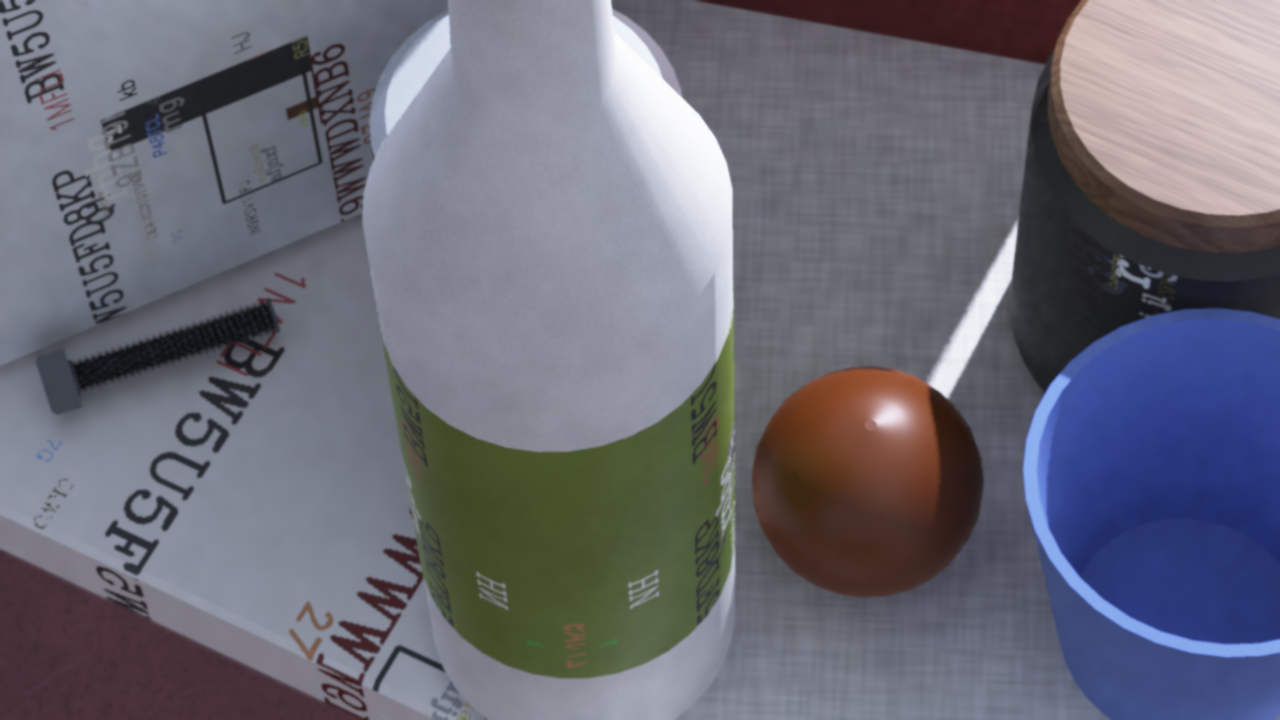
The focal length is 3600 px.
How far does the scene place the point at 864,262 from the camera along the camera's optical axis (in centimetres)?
94.7

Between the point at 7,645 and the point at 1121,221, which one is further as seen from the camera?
the point at 7,645

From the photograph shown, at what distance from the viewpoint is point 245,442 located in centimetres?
92.8

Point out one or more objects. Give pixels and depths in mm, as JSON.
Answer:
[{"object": "bolt", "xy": [148, 354], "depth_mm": 930}]

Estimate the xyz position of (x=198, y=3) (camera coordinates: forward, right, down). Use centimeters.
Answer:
(85.4, -10.5, -8.5)

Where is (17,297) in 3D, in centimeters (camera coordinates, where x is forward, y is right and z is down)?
(91.6, -15.8, -1.6)

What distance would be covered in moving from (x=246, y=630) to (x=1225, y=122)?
27.3 centimetres

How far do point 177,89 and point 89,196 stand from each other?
40mm

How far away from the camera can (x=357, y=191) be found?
3.114 feet

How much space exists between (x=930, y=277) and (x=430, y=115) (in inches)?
10.62

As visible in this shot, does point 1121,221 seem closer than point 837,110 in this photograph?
Yes

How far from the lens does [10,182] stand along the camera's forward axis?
876mm

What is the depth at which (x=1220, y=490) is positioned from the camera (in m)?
0.89

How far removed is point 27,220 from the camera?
892 mm

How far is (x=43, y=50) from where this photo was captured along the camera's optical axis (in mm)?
841

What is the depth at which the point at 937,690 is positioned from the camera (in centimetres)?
88.5

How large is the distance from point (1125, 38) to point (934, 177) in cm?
12.1

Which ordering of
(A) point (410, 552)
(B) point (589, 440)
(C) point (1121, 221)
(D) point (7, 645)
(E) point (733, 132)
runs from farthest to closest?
1. (D) point (7, 645)
2. (E) point (733, 132)
3. (A) point (410, 552)
4. (C) point (1121, 221)
5. (B) point (589, 440)
